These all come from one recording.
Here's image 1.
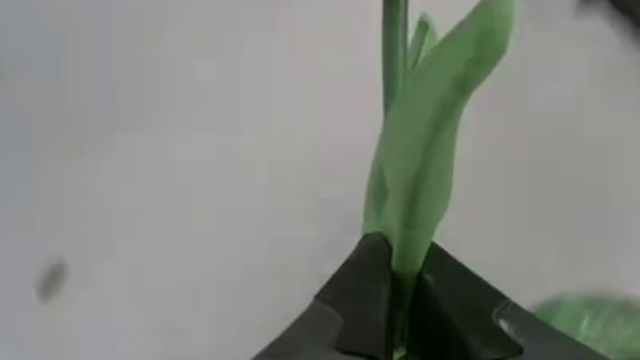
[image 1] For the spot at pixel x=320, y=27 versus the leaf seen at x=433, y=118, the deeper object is the spot at pixel x=320, y=27.
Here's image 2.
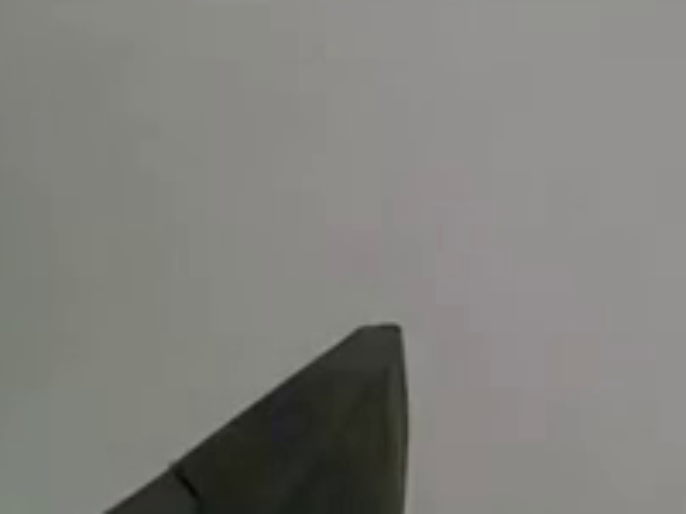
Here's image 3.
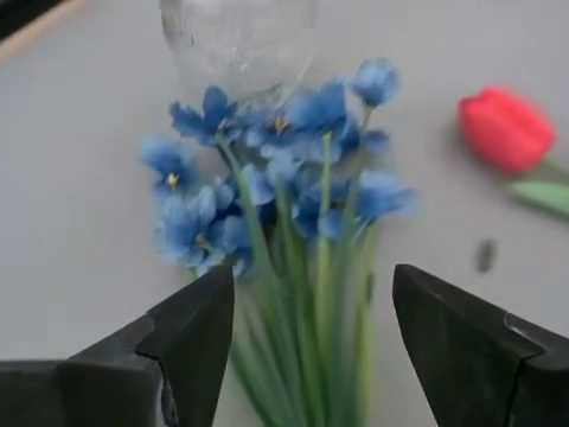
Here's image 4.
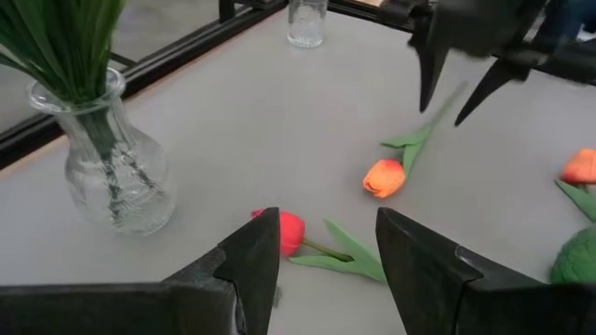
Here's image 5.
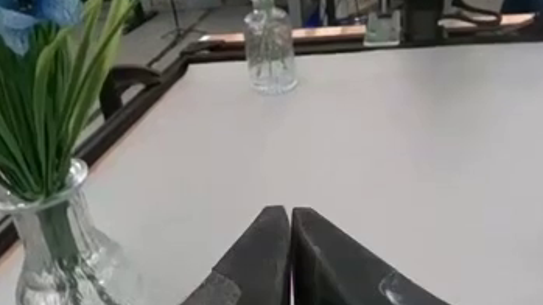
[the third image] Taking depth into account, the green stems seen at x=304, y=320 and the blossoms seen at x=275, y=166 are 7cm apart.
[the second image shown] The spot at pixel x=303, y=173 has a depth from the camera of 27cm.
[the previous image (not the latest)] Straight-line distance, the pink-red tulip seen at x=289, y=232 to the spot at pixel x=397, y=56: 42cm.
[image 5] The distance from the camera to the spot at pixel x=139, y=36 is 412cm.
